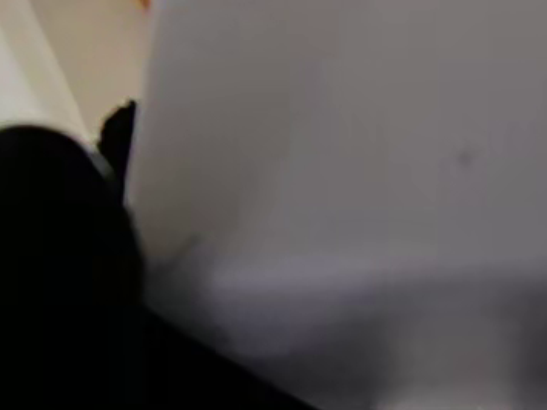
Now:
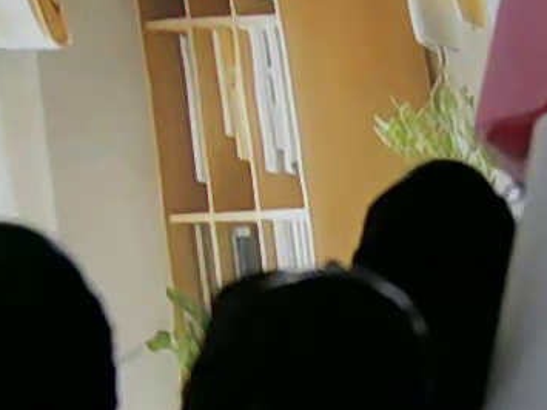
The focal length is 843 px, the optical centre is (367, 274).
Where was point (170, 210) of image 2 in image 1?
hidden
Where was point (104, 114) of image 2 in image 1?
out of view
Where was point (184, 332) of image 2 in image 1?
hidden
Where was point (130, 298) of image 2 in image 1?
hidden
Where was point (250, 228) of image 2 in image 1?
hidden
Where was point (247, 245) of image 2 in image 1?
hidden
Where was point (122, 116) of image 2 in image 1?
out of view
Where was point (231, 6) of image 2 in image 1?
out of view
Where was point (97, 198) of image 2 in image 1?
[104, 69]
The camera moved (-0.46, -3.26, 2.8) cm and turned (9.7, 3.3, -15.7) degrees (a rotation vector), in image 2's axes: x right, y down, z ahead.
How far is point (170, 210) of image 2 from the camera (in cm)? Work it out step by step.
In image 1: hidden, so can't triangulate
Depth ≈ 46.3 cm
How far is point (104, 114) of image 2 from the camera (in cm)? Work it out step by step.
In image 1: out of view, so can't triangulate
Depth ≈ 44.3 cm
